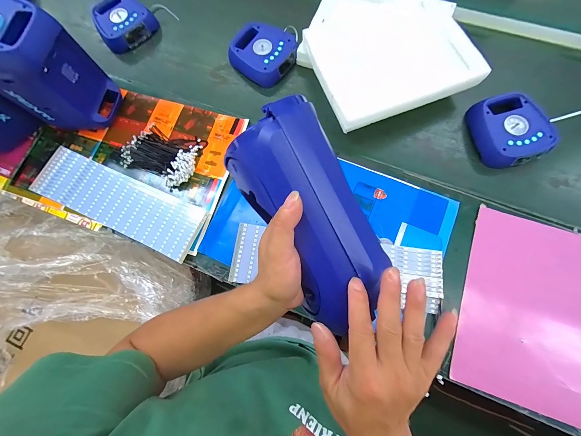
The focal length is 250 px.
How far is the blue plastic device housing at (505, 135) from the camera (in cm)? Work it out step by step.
Endpoints: (475, 149), (549, 119)
True span ≈ 19.3 cm
Apparent span = √((549 - 475)² + (149 - 119)²) = 80 px
Depth = focal length · true span / apparent span = 250 · 19.3 / 80 = 60.3 cm
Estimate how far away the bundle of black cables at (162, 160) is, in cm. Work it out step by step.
Endpoints: (124, 144), (193, 174)
True span ≈ 19.1 cm
Apparent span = √((193 - 124)² + (174 - 144)²) = 75 px
Depth = focal length · true span / apparent span = 250 · 19.1 / 75 = 63.7 cm
